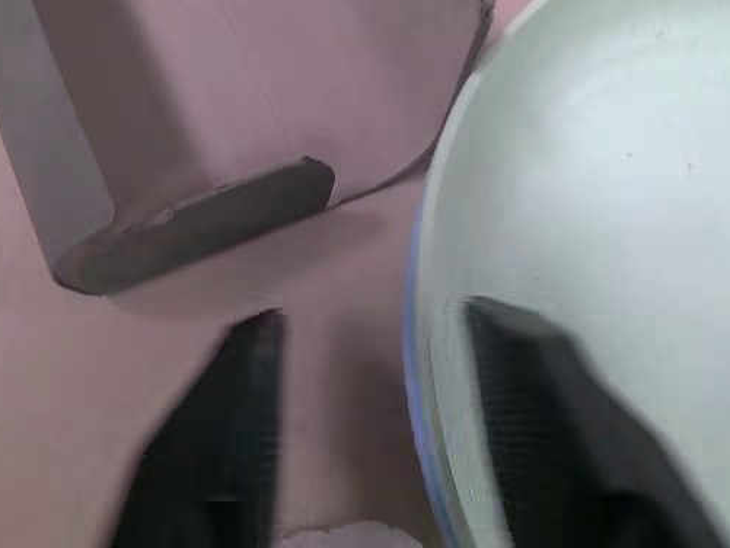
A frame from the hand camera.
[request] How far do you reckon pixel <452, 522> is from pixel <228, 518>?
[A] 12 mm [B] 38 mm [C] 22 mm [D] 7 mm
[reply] [B]
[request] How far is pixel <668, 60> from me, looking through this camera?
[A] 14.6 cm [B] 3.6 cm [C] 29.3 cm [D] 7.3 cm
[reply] [A]
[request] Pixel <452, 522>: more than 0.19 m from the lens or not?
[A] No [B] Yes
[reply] [A]
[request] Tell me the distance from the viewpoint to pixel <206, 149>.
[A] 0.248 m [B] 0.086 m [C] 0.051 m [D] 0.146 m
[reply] [D]
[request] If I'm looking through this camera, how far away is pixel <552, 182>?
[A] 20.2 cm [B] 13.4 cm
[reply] [B]
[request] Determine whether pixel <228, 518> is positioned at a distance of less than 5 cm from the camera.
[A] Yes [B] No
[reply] [B]
